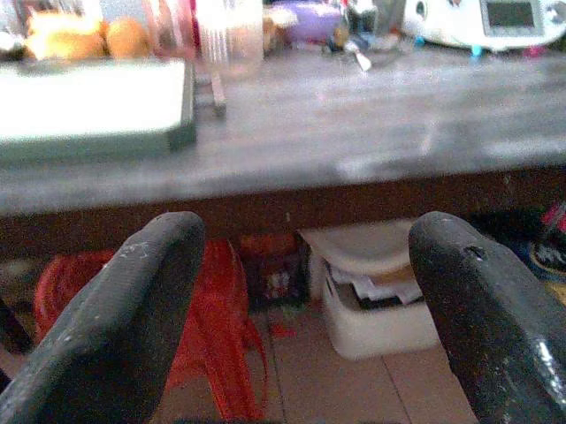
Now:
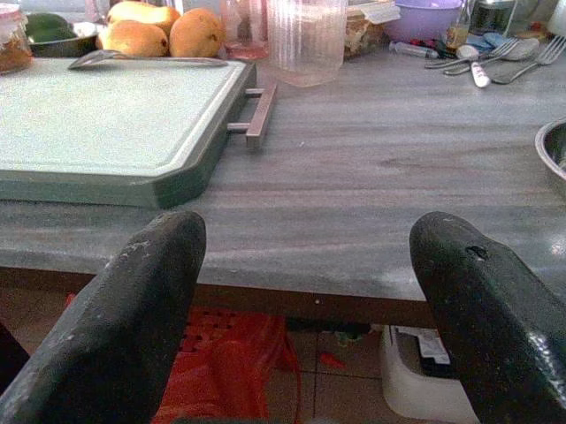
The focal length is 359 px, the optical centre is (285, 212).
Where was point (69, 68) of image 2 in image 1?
[18, 70]
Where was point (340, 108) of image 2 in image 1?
[271, 88]
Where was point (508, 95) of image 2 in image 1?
[385, 72]
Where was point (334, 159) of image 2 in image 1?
[280, 116]
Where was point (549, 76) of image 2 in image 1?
[409, 61]
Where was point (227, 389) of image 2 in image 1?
[209, 342]
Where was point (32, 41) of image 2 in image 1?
out of view
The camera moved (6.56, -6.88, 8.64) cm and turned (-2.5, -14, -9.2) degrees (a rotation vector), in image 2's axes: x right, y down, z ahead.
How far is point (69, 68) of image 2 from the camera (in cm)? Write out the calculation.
Match in image 1: (18, 70)
Lens distortion: small
Corrected for the turn = (18, 70) rotated by (2.5, 14, 9.2) degrees = (155, 41)
Disparity in x = 155 - 69 = 86 px
Pixels from centre = 155 - 285 = -130 px
Depth = (focal length * move right - pixels from centre * move ahead) / disparity = (359 * 6.56 - (-130) * 8.64) / 86 = (2355.04 - (-1123.2)) / 86 = 3478.24 / 86 = 40.4 cm
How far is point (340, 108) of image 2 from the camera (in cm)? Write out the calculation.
Match in image 1: (271, 88)
Lens distortion: small
Corrected for the turn = (271, 88) rotated by (2.5, 14, 9.2) degrees = (382, 73)
Disparity in x = 382 - 340 = 42 px
Pixels from centre = 382 - 285 = 97 px
Depth = (focal length * move right - pixels from centre * move ahead) / disparity = (359 * 6.56 - 97 * 8.64) / 42 = (2355.04 - 838.08) / 42 = 1516.96 / 42 = 36.1 cm
